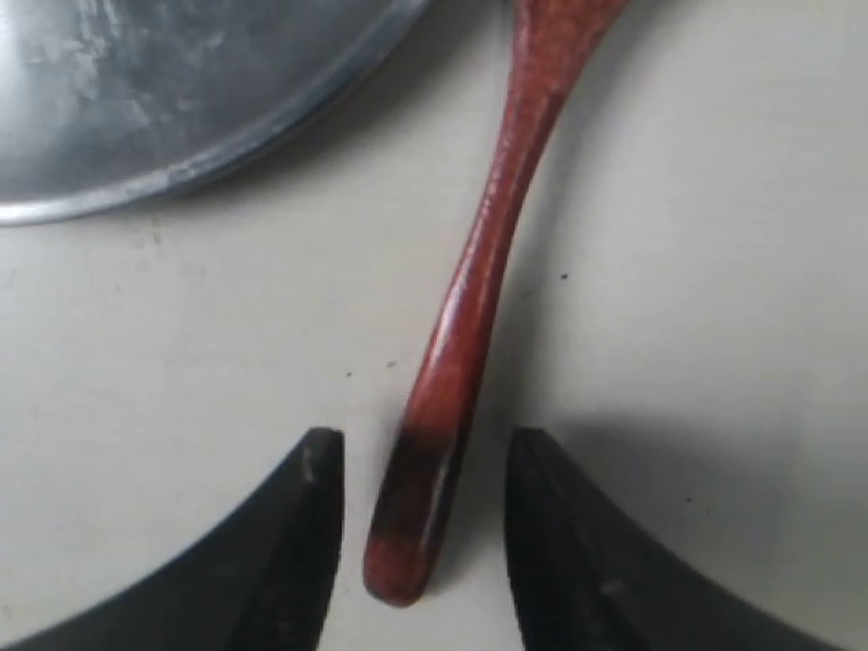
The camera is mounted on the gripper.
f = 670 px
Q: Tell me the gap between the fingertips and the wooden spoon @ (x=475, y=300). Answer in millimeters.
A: 33 mm
